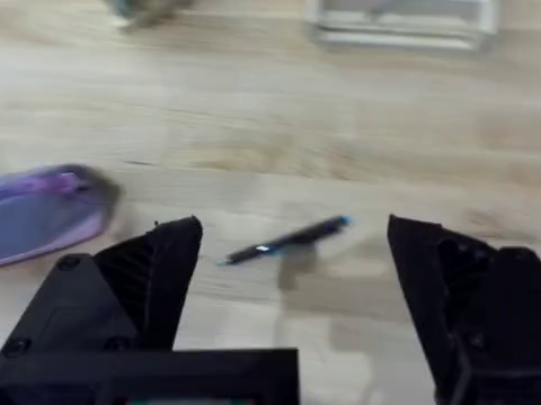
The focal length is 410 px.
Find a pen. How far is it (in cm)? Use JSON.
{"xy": [326, 228], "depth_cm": 42.1}
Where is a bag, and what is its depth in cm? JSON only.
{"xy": [12, 217], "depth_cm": 38.5}
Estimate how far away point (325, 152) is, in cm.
44.1
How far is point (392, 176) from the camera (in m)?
0.430
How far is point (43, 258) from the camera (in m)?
0.453
